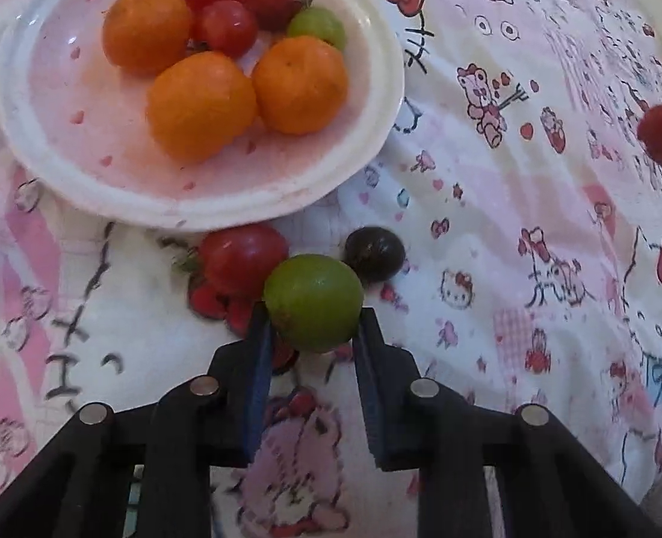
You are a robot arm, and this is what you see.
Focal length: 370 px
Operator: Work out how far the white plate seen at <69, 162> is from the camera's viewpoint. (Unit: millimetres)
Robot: Roughly 110mm.
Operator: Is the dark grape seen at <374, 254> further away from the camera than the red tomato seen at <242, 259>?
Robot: Yep.
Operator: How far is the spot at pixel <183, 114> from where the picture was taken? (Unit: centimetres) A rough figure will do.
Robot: Roughly 12cm.
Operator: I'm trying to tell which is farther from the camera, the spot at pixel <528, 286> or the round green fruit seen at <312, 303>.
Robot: The spot at pixel <528, 286>.
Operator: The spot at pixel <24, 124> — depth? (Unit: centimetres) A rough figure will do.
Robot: Roughly 10cm.
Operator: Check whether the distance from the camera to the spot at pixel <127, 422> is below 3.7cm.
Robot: Nope.
